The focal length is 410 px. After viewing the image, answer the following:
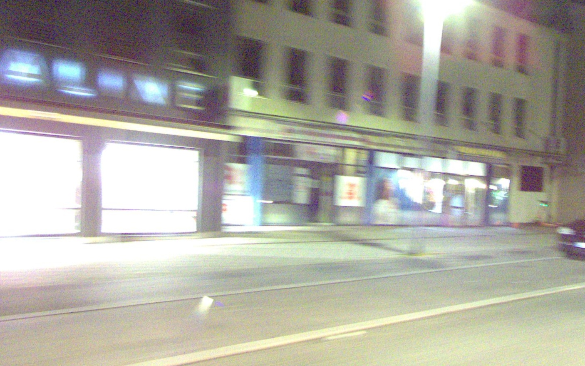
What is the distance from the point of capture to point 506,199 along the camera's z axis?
20188 mm

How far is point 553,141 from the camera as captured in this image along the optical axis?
818 inches

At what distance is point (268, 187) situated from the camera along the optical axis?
1437cm

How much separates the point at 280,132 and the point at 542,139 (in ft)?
49.3

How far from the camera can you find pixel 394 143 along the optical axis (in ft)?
54.1

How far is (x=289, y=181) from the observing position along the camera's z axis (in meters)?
14.8

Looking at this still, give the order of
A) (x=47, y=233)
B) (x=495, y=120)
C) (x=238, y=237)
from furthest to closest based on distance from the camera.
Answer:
(x=495, y=120)
(x=238, y=237)
(x=47, y=233)

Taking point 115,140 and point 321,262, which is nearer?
point 321,262

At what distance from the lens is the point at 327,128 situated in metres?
14.9

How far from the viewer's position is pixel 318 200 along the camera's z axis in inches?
744

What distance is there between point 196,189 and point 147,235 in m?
1.74

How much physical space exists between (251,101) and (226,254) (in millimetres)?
6492

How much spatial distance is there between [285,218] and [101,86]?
7.34 m

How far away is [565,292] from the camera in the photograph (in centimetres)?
671

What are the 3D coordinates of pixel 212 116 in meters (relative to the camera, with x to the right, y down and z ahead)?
(-2.23, -1.76, 11.43)

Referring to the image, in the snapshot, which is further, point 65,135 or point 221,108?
point 221,108

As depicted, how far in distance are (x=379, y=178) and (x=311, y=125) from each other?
383 cm

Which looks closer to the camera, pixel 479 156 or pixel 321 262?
pixel 321 262

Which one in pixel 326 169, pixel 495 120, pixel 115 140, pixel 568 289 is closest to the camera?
pixel 568 289

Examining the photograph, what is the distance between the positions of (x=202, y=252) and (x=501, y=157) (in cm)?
1622

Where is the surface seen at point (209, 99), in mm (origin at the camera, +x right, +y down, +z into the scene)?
(-2303, -2238, 11447)

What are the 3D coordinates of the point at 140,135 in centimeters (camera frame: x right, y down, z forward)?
(-388, -118, 1048)

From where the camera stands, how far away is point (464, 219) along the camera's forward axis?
62.0 feet
